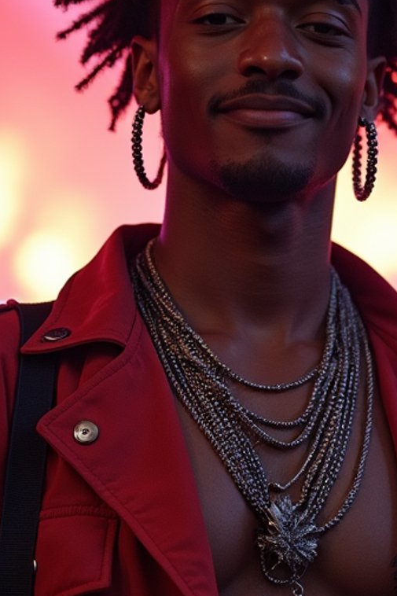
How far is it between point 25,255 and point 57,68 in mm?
505

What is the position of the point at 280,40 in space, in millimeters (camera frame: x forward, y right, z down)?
(1870, 111, -349)

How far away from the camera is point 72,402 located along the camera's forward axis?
5.50ft

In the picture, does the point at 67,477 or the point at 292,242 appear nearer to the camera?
the point at 67,477

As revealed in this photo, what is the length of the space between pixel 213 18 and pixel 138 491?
27.5 inches

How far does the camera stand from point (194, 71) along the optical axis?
190 centimetres

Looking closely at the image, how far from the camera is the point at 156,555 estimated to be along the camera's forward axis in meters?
1.55

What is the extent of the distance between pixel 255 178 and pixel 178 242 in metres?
0.18

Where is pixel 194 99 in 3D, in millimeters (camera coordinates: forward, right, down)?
(1903, -5, -273)

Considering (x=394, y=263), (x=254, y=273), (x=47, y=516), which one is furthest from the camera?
(x=394, y=263)

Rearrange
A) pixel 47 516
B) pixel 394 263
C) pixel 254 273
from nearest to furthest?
pixel 47 516
pixel 254 273
pixel 394 263

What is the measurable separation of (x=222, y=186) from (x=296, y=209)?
0.44ft

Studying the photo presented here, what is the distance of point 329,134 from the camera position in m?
1.92

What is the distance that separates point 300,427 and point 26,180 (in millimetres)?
1832

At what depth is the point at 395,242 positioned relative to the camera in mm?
3660

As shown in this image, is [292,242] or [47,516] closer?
[47,516]

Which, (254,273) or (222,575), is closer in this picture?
(222,575)

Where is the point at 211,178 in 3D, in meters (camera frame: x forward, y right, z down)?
(1.91, 0.02, -0.16)

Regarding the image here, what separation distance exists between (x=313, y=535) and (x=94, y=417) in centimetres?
32

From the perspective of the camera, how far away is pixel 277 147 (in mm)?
1871

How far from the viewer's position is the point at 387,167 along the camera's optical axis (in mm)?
3717

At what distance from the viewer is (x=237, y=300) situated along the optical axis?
1.98 meters

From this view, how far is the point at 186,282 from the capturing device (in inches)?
77.9
